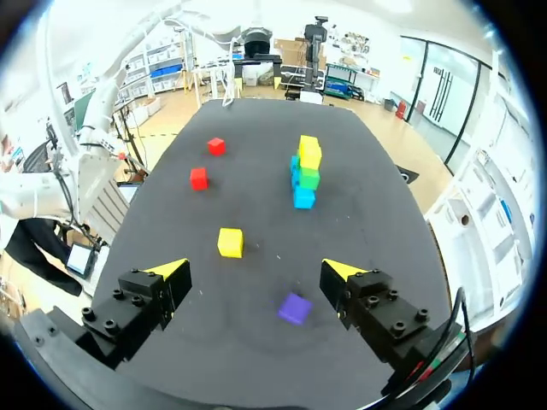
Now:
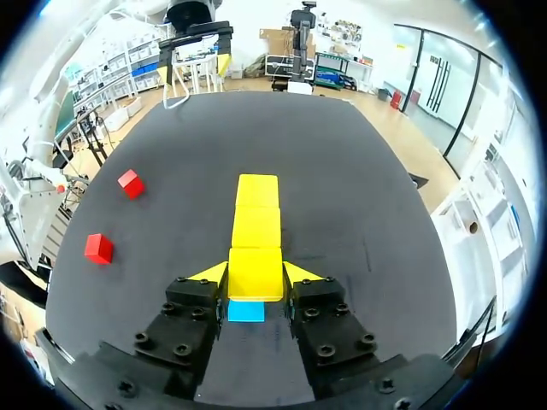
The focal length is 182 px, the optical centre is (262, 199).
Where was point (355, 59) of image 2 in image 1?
[363, 70]
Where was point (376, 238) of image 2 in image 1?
[367, 183]
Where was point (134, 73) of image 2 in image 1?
[152, 75]
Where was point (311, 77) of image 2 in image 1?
[321, 87]
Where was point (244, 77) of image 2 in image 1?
[258, 84]
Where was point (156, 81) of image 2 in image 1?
[173, 84]
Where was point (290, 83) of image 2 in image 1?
[302, 92]
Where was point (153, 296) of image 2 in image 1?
[247, 202]
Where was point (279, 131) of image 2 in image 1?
[307, 128]
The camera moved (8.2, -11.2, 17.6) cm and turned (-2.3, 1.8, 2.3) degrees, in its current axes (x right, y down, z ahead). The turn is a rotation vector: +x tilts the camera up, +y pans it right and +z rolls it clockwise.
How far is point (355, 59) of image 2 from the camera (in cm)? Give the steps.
In image 1: (363, 70)
Lens distortion: too large to triangulate
Estimated depth ≈ 267.8 cm
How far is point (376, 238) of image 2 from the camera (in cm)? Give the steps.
In image 1: (367, 183)
Lens distortion: too large to triangulate
Estimated depth ≈ 19.8 cm
